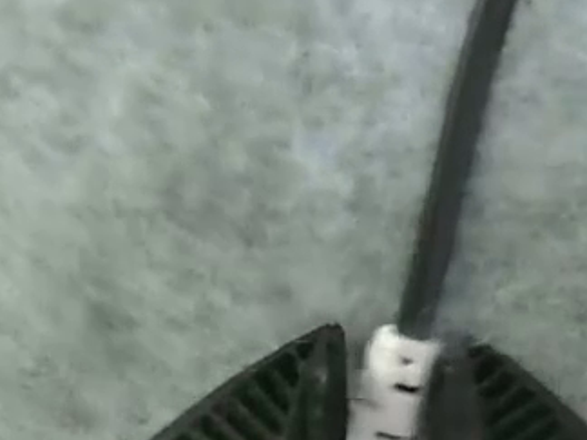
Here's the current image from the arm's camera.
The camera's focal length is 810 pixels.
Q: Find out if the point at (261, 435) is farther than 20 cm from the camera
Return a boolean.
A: False
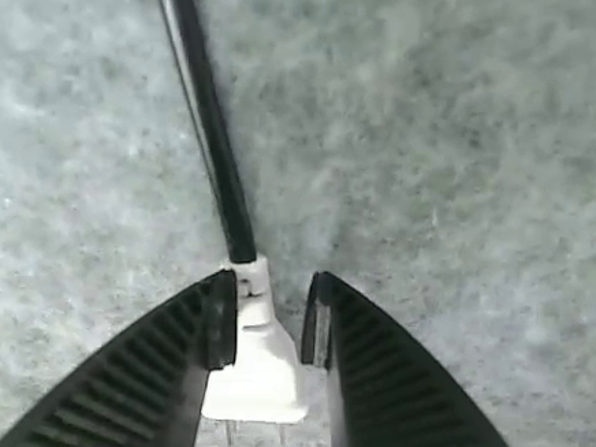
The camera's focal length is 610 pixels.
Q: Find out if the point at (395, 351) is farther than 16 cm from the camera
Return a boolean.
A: False
